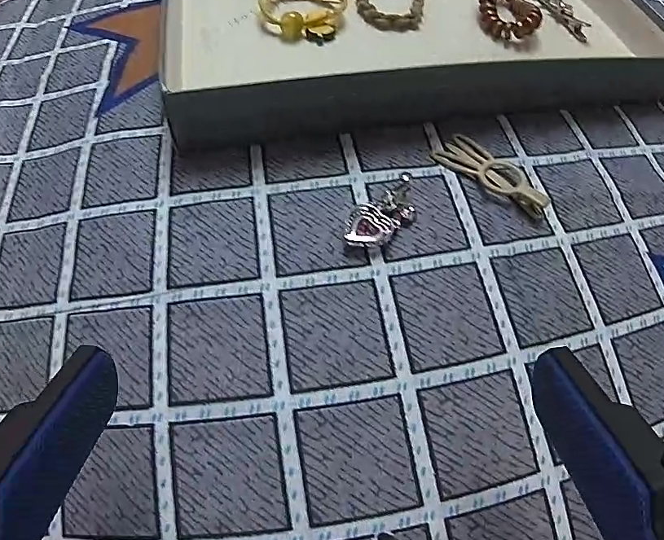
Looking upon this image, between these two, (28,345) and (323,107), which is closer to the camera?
(28,345)

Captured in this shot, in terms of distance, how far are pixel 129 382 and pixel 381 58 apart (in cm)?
19.3

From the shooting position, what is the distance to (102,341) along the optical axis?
0.535 feet

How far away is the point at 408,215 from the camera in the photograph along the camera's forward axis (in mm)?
193

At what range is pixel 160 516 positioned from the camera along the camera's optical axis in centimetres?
13.5

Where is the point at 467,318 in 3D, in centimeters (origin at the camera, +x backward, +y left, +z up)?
(-17.3, -4.8, -1.8)

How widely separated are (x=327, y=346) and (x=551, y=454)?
84 millimetres

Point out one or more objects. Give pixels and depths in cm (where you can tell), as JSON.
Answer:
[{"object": "silver clip", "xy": [560, 14], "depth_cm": 27.5}, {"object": "yellow hair tie", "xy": [301, 12]}, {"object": "beige hair clip", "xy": [494, 175], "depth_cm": 20.5}, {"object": "silver heart charm", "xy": [378, 217], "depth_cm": 19.0}, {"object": "brown bracelet", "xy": [507, 8]}, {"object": "shallow grey tray", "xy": [401, 110], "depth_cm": 21.2}]

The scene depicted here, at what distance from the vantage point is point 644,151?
22.2 cm

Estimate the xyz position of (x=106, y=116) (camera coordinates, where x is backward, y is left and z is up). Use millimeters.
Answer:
(-219, 110, 73)

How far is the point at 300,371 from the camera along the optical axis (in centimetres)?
16.2

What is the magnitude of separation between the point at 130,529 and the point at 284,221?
12.4cm

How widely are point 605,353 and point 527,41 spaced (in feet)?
0.625

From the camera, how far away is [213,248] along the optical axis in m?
0.185

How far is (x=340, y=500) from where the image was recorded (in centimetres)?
14.1

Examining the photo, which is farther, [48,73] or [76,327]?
[48,73]

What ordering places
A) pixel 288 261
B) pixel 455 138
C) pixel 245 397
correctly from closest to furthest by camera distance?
pixel 245 397, pixel 288 261, pixel 455 138

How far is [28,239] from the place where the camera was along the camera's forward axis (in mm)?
183
